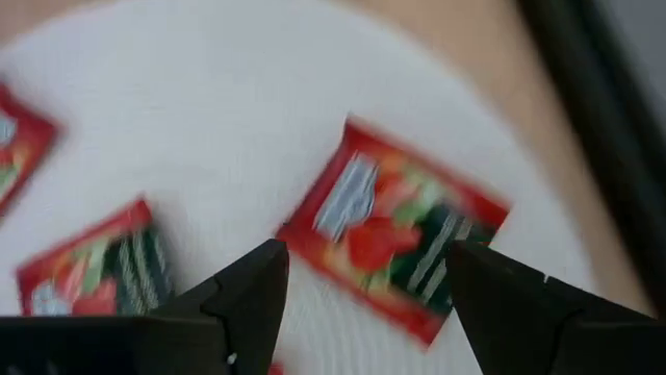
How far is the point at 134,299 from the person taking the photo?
0.140m

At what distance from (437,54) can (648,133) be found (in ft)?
0.288

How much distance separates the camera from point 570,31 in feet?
0.460

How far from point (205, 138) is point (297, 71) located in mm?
55

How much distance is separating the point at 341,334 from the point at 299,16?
0.150 m

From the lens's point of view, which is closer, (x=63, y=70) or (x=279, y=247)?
(x=279, y=247)

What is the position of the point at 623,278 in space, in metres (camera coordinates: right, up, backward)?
(0.112, -0.034, -0.128)

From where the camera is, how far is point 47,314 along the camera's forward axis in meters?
0.144

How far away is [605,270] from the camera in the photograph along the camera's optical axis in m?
0.129

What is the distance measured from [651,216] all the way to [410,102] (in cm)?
10.3

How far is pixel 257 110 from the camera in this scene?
0.526ft

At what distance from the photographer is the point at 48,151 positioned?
0.170 m

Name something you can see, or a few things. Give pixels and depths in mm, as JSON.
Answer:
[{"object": "red tea sachets", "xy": [390, 242], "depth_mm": 136}]

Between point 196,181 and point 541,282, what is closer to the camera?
point 541,282

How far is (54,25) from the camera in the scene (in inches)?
7.31

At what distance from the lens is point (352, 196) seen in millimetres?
141

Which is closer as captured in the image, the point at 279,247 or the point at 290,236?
the point at 279,247

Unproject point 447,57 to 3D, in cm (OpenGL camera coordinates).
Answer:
(5.2, 6.1, -15.3)
